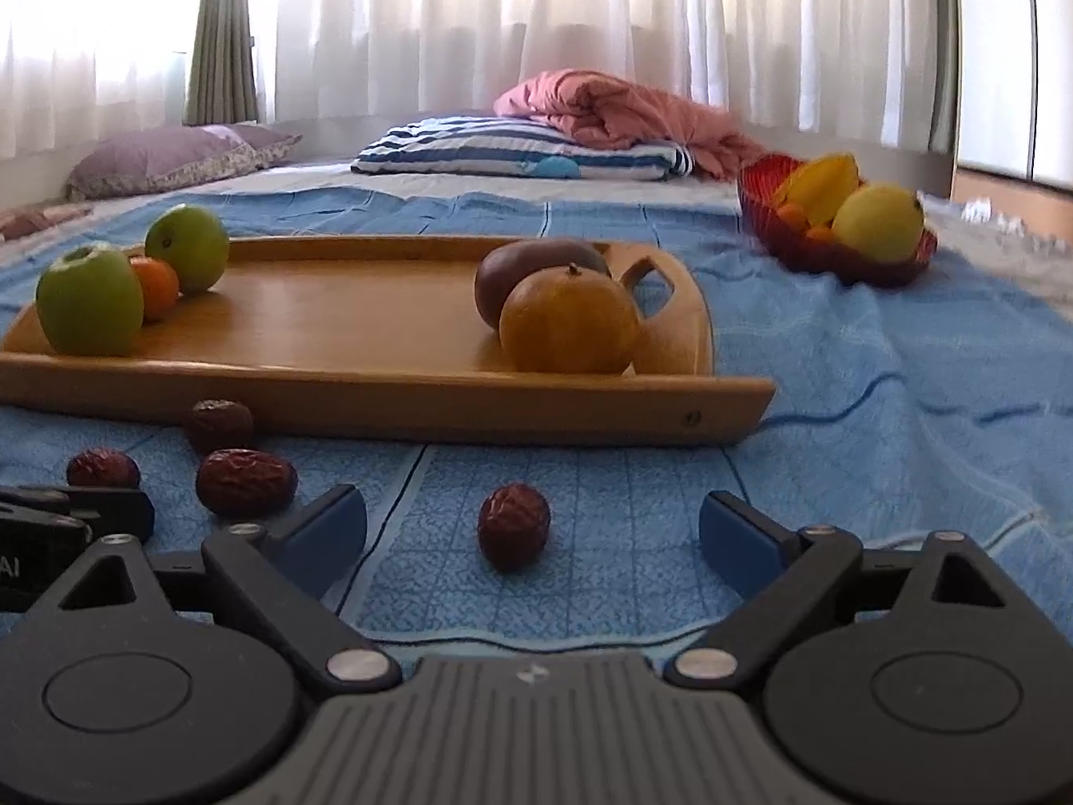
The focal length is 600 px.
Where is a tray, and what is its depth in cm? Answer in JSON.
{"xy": [365, 392], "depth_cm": 20.1}
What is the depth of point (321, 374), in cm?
20.0
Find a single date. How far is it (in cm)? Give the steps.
Position in the image: (514, 525)
Edge pixels: (476, 528), (550, 528)
Apparent size = 550 − 476 = 74 px
Physical size ≈ 1.9 cm
Depth = focal length × physical size ÷ apparent size = 600 × 1.9 ÷ 74 = 15.4 cm
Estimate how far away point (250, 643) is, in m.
0.056
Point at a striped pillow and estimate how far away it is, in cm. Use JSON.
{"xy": [509, 157], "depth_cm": 115.8}
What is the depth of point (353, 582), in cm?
13.9
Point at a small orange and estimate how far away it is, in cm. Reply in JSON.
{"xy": [156, 288], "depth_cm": 28.6}
